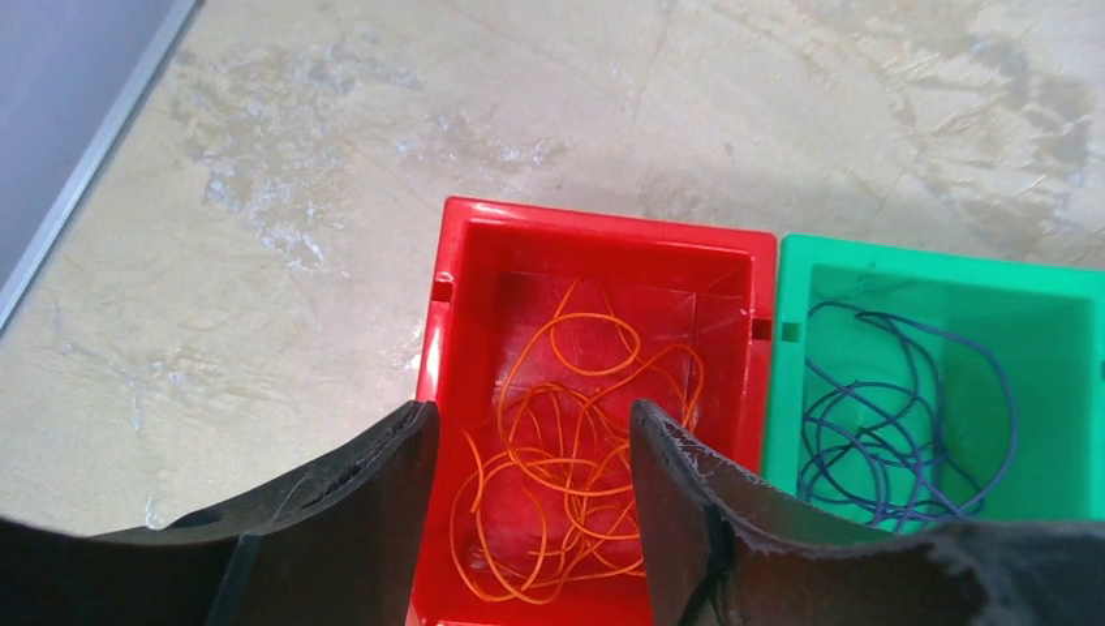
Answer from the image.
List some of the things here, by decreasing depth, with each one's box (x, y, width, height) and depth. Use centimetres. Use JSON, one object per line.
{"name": "red plastic bin", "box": [412, 198, 366, 428], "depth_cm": 26.4}
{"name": "green plastic bin", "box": [764, 235, 341, 285], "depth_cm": 20.8}

